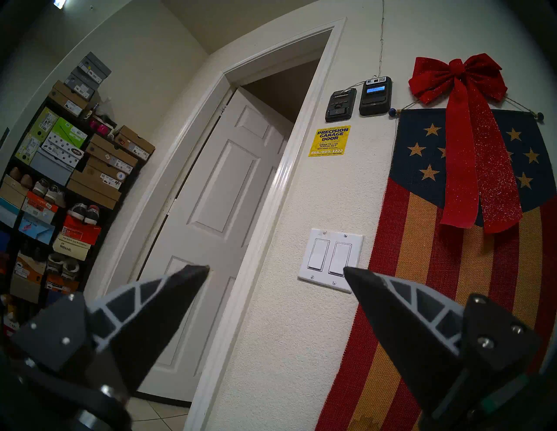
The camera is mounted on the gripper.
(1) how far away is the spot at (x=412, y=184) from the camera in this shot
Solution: roughly 0.393m
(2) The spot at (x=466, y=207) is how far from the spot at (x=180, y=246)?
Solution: roughly 1.181m
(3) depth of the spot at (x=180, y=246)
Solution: roughly 1.119m
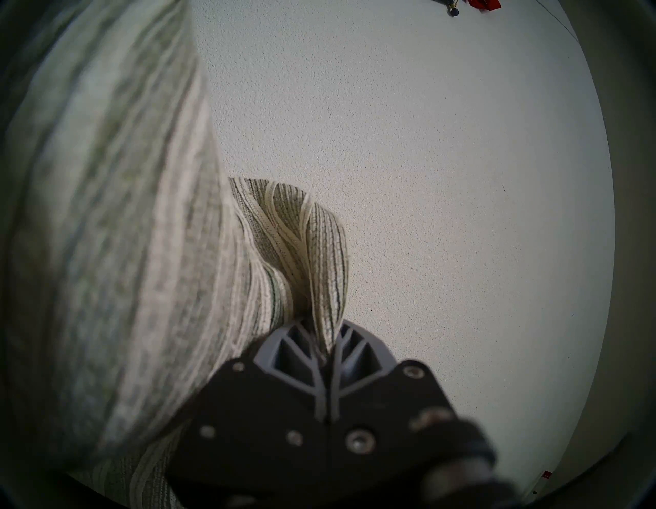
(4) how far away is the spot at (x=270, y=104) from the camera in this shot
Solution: roughly 0.343m
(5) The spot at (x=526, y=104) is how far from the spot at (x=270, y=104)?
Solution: roughly 0.708m
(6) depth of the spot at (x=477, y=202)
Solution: roughly 0.512m
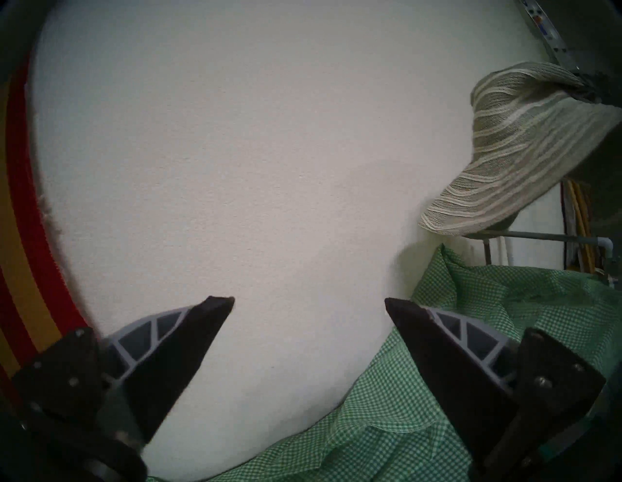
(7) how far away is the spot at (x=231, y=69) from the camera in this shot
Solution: roughly 0.277m
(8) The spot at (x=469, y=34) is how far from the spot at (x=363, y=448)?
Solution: roughly 0.976m
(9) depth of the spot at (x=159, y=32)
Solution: roughly 0.231m
